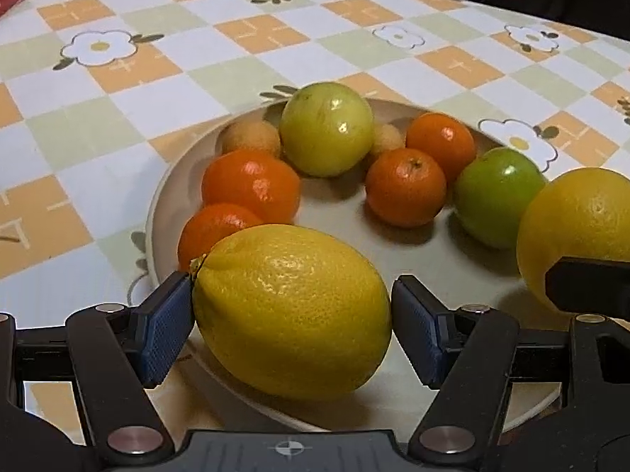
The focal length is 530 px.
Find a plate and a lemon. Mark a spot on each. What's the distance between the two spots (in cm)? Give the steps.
Plate: at (456, 266), depth ≈ 23.3 cm
Lemon: at (291, 307), depth ≈ 13.0 cm
Gap across the image ≈ 7.7 cm
Depth gap = 23.3 − 13.0 = 10.3 cm
Distance = √(gap across the image² + depth gap²) = √(7.7² + 10.3²) = 12.9 cm
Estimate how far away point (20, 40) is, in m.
0.364
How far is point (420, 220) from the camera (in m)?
0.237
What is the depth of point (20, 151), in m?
0.268
